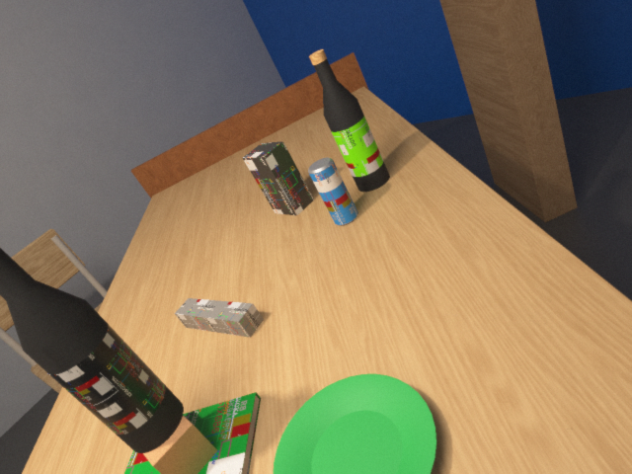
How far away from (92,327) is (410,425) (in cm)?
35.7

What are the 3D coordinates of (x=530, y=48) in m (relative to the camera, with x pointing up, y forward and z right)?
(0.637, 1.564, 0.727)

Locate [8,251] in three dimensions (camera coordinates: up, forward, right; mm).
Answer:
(-76, 2459, -1638)

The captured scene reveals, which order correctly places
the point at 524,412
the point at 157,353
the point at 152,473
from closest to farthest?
1. the point at 524,412
2. the point at 152,473
3. the point at 157,353

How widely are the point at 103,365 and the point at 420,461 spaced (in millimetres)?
345

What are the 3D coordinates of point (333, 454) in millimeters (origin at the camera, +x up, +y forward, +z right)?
(-245, 521, 19)

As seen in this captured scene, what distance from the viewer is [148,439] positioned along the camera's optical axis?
0.54m

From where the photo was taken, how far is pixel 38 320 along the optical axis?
462mm

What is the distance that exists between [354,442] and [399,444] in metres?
0.05

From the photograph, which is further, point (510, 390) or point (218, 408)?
point (218, 408)

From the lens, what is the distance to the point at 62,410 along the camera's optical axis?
85.1 centimetres

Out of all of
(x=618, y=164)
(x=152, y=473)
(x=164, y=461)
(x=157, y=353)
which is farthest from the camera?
(x=618, y=164)

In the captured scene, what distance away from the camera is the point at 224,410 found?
640 millimetres

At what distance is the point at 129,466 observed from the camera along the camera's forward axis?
0.63 metres

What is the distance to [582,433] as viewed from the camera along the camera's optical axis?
42.7cm

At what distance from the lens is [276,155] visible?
101.5cm

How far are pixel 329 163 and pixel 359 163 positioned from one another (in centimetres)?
11.9

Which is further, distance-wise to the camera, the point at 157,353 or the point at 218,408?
the point at 157,353

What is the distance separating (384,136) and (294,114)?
0.59 metres

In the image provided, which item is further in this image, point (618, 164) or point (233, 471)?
point (618, 164)

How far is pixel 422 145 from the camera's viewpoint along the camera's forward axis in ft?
3.52

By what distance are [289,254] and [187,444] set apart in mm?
452

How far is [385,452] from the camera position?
19.46 inches
